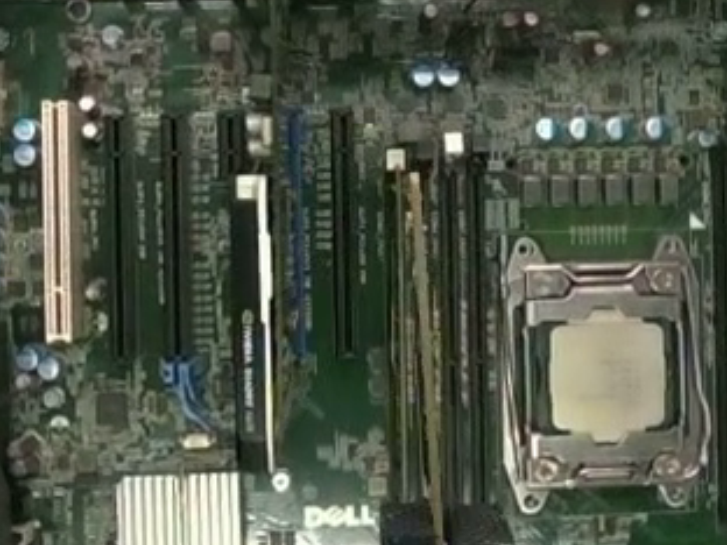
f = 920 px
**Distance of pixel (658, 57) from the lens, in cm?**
Roughly 34.4cm.

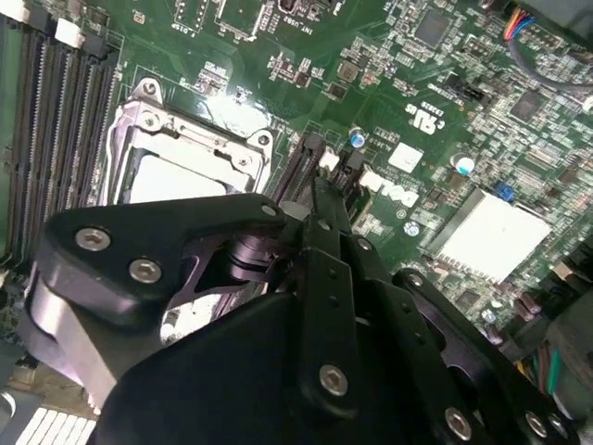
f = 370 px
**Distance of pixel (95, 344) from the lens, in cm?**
Roughly 6.4cm.

